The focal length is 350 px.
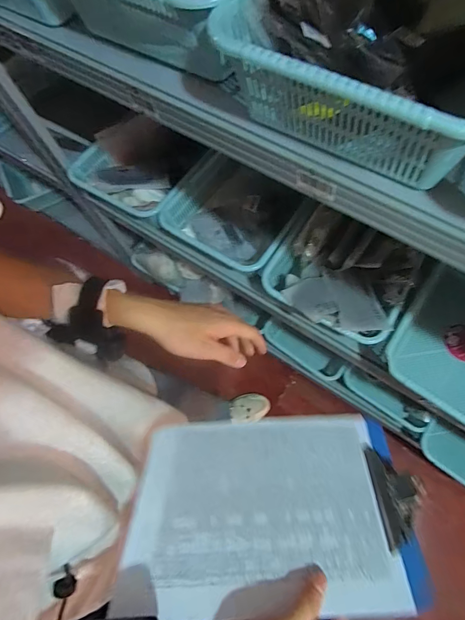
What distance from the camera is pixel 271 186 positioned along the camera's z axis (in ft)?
3.160

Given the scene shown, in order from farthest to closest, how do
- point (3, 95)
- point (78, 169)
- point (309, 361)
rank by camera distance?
point (309, 361) → point (78, 169) → point (3, 95)

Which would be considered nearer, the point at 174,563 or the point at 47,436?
the point at 47,436

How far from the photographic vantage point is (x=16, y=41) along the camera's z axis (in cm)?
58.5

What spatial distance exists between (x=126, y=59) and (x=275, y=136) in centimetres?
26.5

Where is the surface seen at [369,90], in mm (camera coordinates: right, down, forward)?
(120, -192, 282)

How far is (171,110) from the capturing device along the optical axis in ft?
1.595

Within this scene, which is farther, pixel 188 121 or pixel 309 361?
pixel 309 361

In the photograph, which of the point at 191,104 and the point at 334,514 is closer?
the point at 334,514

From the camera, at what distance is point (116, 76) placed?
50.5 centimetres

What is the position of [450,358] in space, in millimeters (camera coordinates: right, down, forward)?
(518, 111, 784)

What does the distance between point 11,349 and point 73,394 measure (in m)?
0.104

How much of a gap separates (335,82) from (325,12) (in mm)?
199

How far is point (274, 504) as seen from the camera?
1.413 ft

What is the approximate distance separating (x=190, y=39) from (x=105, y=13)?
0.132 m

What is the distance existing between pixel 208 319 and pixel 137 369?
0.269m

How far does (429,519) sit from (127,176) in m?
1.416

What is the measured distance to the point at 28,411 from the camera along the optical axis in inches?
12.65

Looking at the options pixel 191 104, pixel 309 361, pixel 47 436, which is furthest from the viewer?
pixel 309 361

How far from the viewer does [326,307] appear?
745mm

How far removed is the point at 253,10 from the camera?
36.2 cm

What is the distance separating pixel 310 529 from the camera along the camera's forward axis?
403 millimetres

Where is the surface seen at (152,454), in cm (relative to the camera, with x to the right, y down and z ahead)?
(-9.9, 18.7, 50.1)
